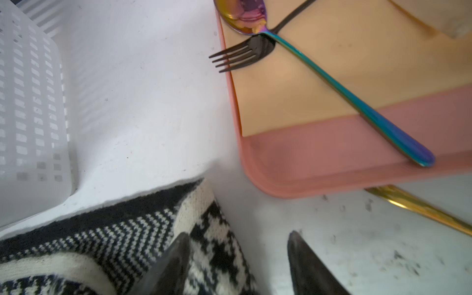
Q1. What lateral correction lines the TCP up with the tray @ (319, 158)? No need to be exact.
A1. 6 cm right.

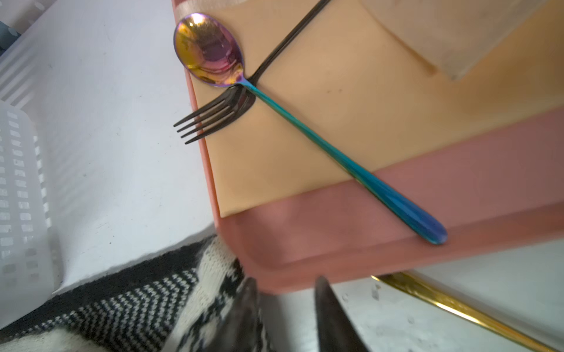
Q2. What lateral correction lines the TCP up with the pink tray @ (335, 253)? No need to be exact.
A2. 3 cm right.

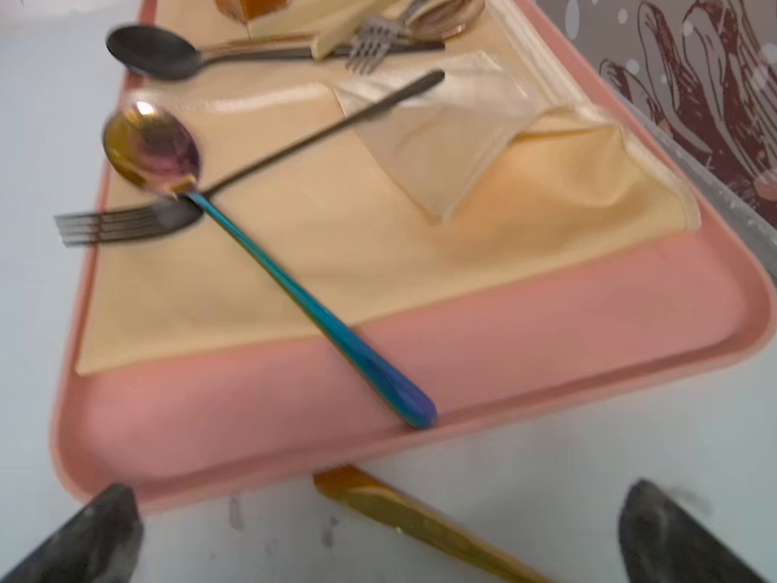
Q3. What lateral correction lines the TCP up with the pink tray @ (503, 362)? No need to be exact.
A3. 5 cm right.

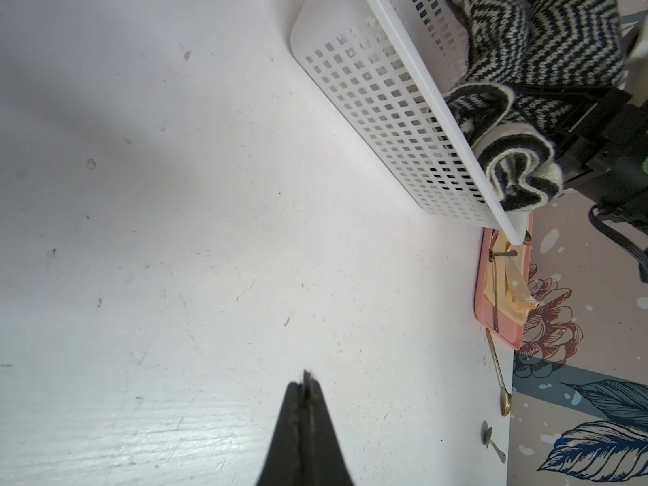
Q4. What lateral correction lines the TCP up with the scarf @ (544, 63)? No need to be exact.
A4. 22 cm right.

